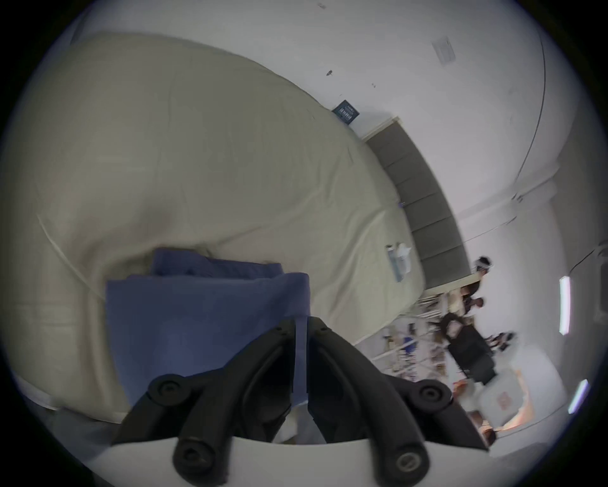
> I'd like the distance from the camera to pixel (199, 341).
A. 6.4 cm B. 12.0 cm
B
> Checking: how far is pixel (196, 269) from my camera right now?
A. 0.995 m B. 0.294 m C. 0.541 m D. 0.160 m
D
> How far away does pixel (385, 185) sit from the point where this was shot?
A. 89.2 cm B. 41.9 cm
A
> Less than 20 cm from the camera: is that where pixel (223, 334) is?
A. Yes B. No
A
